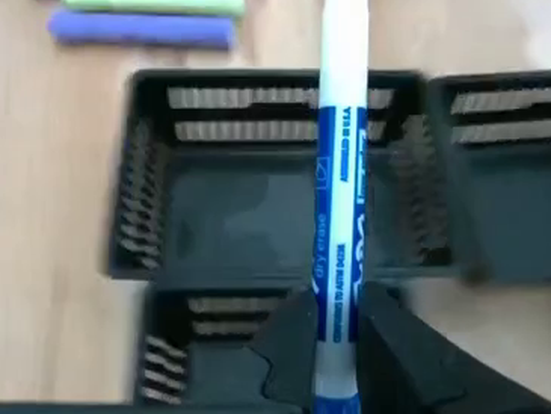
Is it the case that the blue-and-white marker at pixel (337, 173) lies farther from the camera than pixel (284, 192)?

No.

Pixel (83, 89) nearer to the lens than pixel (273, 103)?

No.

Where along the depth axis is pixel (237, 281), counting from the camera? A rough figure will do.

20 cm.

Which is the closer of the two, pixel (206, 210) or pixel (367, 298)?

Pixel (367, 298).

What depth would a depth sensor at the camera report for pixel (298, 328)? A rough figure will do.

8 cm.

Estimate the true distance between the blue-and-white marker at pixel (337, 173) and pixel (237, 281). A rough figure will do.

11 cm.

